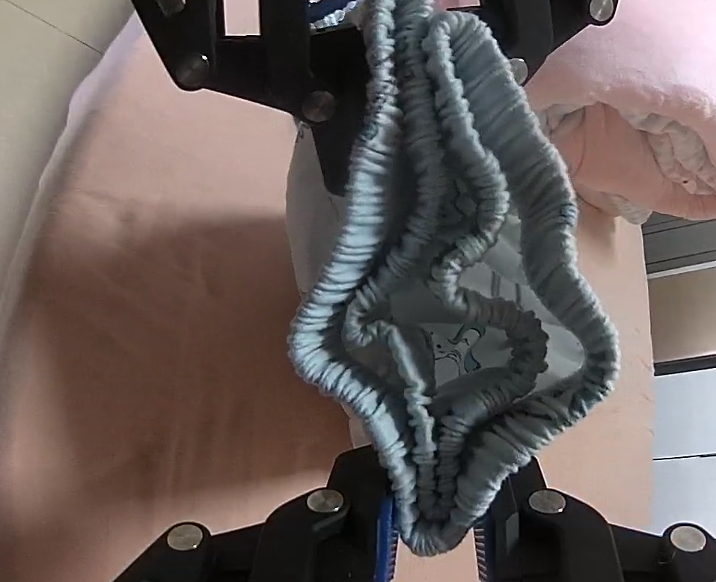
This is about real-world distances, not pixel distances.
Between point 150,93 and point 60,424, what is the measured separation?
169 millimetres

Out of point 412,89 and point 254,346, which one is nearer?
point 412,89

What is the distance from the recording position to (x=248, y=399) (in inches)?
9.29

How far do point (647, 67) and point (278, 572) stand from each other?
1.641 feet

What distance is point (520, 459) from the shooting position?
0.229 ft

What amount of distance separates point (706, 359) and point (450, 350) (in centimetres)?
207.6

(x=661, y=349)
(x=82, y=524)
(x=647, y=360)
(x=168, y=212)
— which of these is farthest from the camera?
(x=661, y=349)

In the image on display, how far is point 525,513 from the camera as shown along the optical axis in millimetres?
71

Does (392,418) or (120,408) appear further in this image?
(120,408)

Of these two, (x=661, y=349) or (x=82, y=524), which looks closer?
(x=82, y=524)

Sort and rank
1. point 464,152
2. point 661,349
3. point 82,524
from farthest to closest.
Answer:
point 661,349
point 82,524
point 464,152

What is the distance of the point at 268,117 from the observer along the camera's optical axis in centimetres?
27.6

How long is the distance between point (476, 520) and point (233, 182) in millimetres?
223

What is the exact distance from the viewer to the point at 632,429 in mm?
782

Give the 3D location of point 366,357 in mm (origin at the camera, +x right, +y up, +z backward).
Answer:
(1, -12, -80)

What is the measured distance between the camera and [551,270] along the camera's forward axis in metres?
0.066

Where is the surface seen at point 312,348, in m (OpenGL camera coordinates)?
(-0.008, -0.009, -0.076)

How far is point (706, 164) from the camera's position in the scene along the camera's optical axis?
50.7 centimetres

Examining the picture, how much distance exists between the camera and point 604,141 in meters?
0.554

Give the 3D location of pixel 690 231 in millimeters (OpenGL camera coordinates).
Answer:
(1741, 326, -1971)

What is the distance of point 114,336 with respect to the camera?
0.190 meters

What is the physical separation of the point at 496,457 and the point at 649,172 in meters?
0.697

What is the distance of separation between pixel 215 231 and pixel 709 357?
204.2 centimetres
